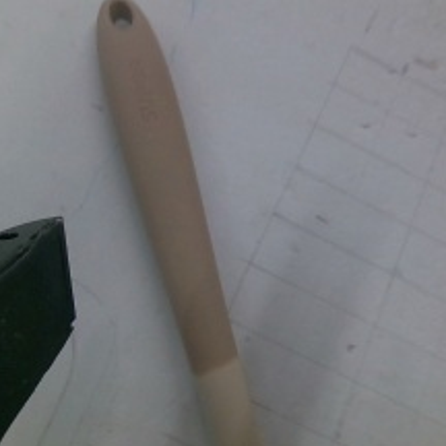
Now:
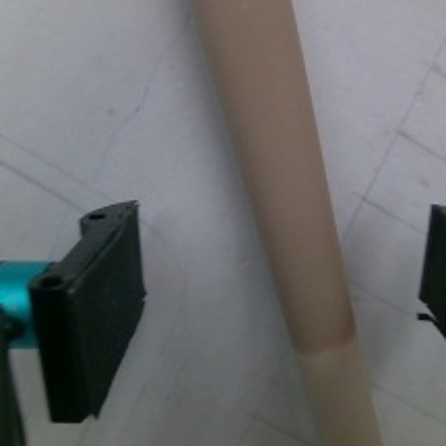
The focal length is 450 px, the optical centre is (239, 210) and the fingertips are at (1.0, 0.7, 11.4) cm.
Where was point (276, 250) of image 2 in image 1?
[177, 300]
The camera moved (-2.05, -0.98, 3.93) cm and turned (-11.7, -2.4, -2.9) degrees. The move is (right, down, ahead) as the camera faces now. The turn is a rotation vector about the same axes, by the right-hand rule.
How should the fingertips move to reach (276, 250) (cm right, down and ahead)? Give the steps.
Match in image 1: (177, 300)
Lens distortion: small
Without the rotation = (177, 300) rotated by (11.7, 2.4, 2.9) degrees = (195, 204)
Parallax in x = 195 - 276 = -81 px
Pixels from centre = 195 - 239 = -44 px
Depth = (focal length × move right - pixels from centre × move ahead) / parallax = (450 × (-2.05) - (-44) × 3.93) / (-81) = (-922.5 - (-172.92)) / (-81) = -749.58 / (-81) = 9.3 cm
Right of the camera = (x - centre x) × depth / focal length = (276 - 239) × 9.3 / 450 = 0.8 cm
Down from the camera = (y - centre y) × depth / focal length = (250 - 210) × 9.3 / 450 = 0.8 cm
From the fingertips = (right, down, depth) - fingertips = (0.8, 0.8, 9.3) - (1.0, 0.7, 11.4) = (-0.2, 0.1, -2.1) cm
Between the fingers? yes
